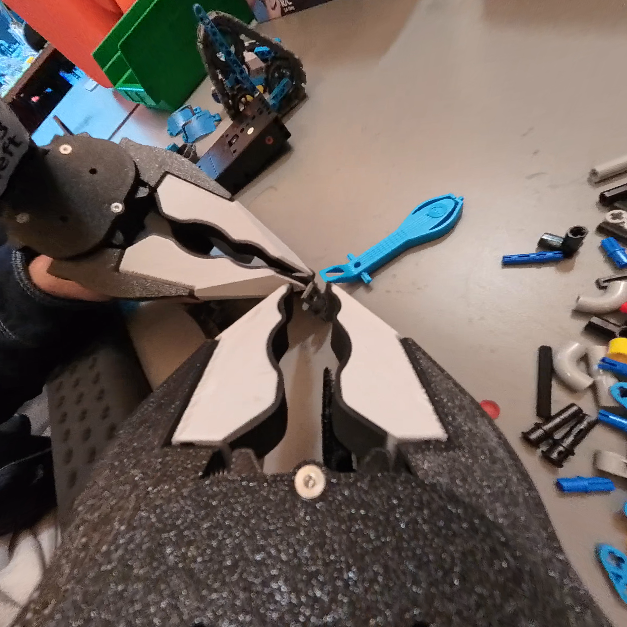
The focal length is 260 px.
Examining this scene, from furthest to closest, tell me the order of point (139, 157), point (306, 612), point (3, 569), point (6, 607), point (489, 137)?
point (3, 569) → point (6, 607) → point (489, 137) → point (139, 157) → point (306, 612)

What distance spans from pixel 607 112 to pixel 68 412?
44.4 centimetres

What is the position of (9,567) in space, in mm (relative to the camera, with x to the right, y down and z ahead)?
(-282, 236, 244)

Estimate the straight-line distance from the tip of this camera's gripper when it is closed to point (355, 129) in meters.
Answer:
0.18

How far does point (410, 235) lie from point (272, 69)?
262 mm

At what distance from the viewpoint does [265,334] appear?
0.315ft

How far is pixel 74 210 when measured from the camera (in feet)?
0.45

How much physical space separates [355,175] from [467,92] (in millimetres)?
100

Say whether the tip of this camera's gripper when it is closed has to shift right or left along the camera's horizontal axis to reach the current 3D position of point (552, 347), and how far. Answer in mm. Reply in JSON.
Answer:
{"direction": "right", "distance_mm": 111}

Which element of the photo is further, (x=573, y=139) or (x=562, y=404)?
(x=573, y=139)

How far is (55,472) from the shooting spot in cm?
21.1

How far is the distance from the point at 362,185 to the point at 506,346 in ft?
0.51

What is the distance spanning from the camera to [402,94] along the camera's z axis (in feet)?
0.76

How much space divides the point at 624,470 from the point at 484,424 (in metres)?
0.08

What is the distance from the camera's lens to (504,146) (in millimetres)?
170

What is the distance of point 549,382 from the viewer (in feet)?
0.37

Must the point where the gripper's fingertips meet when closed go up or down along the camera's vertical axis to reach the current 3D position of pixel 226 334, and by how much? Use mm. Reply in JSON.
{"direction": "down", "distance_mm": 23}

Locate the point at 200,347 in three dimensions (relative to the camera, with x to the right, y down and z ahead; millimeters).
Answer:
(-39, 12, 91)

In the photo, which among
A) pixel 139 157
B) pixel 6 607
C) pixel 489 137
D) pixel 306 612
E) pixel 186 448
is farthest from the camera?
pixel 6 607

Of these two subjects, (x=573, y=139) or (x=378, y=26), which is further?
(x=378, y=26)

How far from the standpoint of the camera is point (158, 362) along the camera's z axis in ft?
0.79

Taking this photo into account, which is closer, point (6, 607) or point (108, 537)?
point (108, 537)

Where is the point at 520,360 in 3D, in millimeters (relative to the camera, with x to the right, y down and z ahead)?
(98, 22, 125)

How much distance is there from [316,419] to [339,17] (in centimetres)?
48.3

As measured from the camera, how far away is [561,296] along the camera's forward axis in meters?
0.13

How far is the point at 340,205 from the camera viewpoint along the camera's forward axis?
0.21 meters

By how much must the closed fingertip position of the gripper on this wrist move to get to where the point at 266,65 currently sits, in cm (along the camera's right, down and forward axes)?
(-4.9, -24.6, 12.5)
